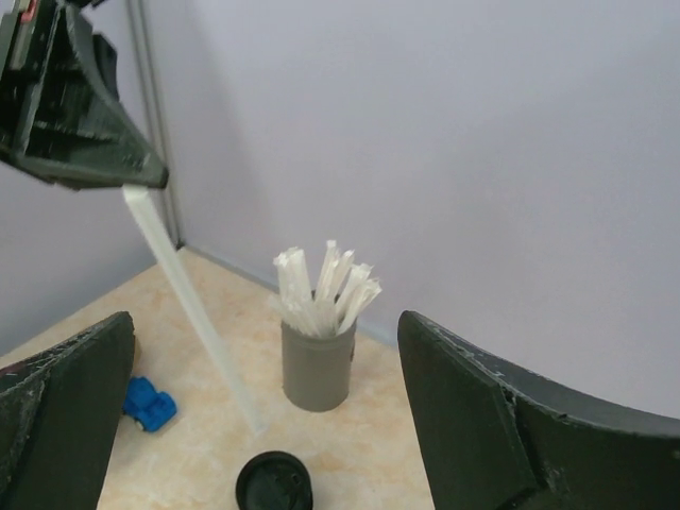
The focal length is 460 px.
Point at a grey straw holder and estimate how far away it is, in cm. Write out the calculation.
Pixel: (317, 358)
Endpoints: (283, 366), (350, 367)
Apparent span = √((350 - 283)² + (367 - 366)²) = 67 px
True span ≈ 9.9 cm
Distance = focal length · true span / apparent span = 460 · 9.9 / 67 = 68.0 cm
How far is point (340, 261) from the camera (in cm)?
64.3
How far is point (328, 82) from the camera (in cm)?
68.8
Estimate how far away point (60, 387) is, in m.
0.095
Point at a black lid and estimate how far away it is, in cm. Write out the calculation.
Pixel: (273, 488)
Endpoints: (237, 480), (309, 480)
Apparent span = 309 - 237 = 72 px
True span ≈ 8.9 cm
Distance = focal length · true span / apparent span = 460 · 8.9 / 72 = 56.9 cm
